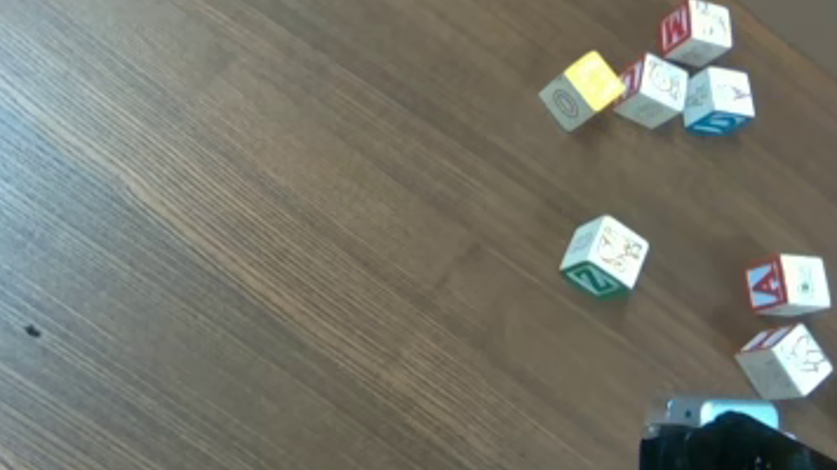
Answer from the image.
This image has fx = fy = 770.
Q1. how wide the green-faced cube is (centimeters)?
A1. roughly 3.9 centimeters

